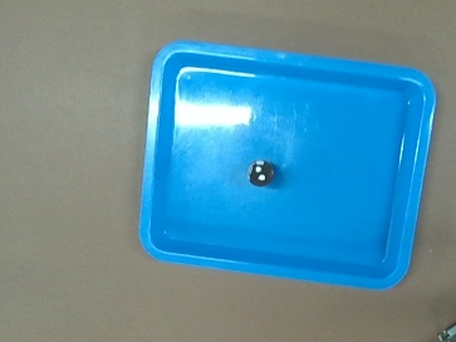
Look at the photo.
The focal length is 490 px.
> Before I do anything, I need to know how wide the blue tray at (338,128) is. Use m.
Just about 0.327 m.
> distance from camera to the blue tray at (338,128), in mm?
Depth: 599 mm.
